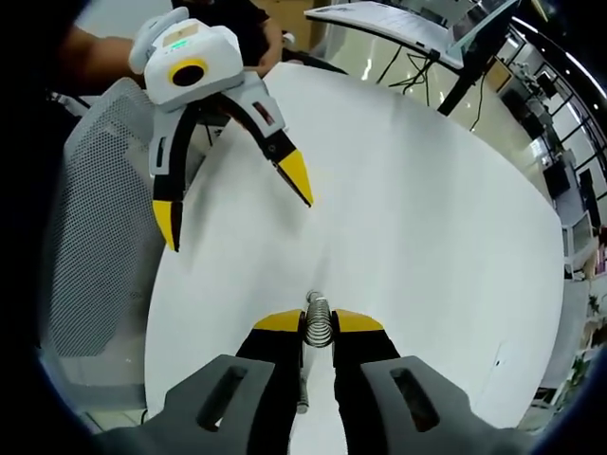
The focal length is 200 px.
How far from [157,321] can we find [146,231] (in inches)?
4.76

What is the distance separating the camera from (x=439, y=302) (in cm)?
20.8

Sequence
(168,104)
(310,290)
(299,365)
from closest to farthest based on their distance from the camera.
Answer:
(299,365) → (168,104) → (310,290)

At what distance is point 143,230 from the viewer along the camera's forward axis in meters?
0.202

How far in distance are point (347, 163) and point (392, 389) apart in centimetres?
25.2

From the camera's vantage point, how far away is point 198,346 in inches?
6.79

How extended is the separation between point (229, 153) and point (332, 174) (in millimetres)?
144

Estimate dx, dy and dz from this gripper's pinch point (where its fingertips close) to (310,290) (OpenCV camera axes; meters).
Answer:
(-0.005, 0.007, 0.079)

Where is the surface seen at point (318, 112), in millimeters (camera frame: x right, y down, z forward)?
(11, -177, 282)

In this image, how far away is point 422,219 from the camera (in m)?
0.241

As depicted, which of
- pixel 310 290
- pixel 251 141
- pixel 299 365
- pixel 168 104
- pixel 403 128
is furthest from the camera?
pixel 403 128

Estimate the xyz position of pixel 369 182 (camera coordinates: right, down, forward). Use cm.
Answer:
(7.5, -5.5, 24.9)

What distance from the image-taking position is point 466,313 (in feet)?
0.673

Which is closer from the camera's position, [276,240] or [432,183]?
[276,240]

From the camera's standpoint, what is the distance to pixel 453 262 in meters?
0.227

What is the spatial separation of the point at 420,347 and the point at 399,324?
5.0 centimetres

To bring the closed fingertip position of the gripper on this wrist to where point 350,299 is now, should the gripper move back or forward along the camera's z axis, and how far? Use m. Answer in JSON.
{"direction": "forward", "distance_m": 0.079}

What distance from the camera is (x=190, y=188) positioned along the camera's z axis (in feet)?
0.755

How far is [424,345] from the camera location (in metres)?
0.190

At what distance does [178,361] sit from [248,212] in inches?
8.32

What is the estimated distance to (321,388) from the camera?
0.556 feet

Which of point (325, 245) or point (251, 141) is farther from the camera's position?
point (251, 141)

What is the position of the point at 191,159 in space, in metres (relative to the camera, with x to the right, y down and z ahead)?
(-0.166, -0.090, 0.232)

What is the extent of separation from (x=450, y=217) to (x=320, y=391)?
28.9 cm

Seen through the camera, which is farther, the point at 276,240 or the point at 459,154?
the point at 459,154

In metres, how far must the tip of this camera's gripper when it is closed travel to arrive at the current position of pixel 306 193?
0.097

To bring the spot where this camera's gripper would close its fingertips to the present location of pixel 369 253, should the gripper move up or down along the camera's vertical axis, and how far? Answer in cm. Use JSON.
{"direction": "up", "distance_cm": 2.9}
